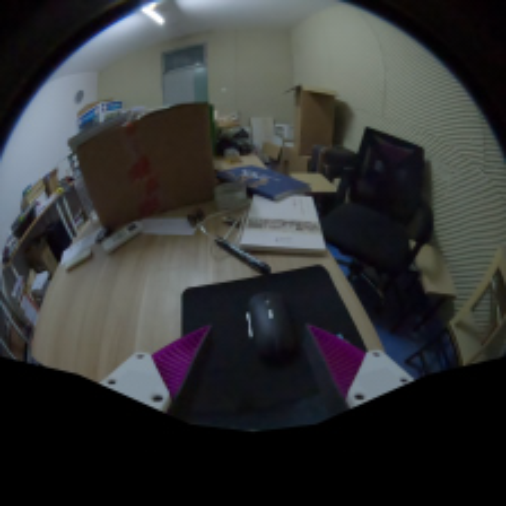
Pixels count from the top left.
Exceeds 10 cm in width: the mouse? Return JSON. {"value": false}
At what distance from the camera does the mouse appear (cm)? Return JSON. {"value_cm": 22.7}
